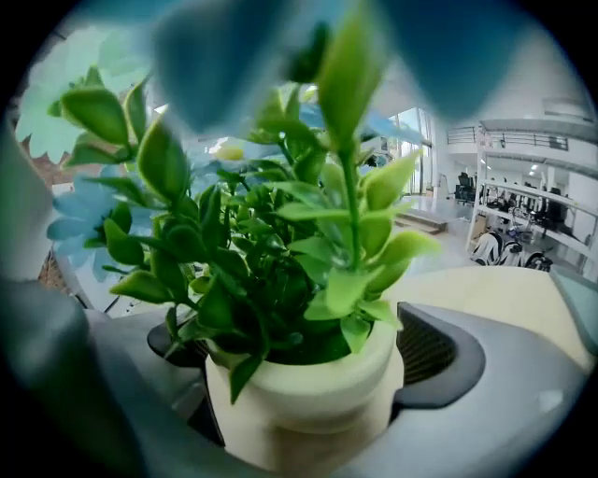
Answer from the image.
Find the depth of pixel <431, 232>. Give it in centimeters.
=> 186.1
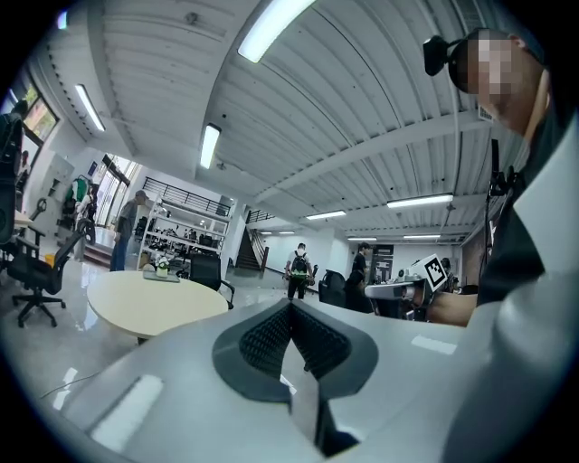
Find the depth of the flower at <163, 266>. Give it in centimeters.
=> 94.7
